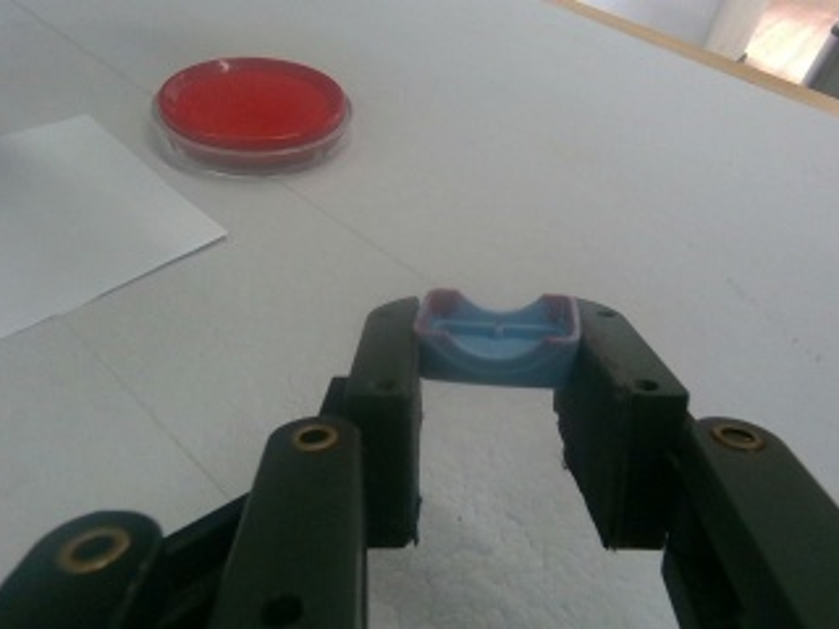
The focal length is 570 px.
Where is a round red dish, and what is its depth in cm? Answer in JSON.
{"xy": [250, 111], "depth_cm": 23.2}
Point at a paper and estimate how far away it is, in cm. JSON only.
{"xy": [32, 216], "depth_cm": 19.1}
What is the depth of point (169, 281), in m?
0.179
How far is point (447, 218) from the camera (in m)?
0.220
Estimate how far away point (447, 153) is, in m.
0.254
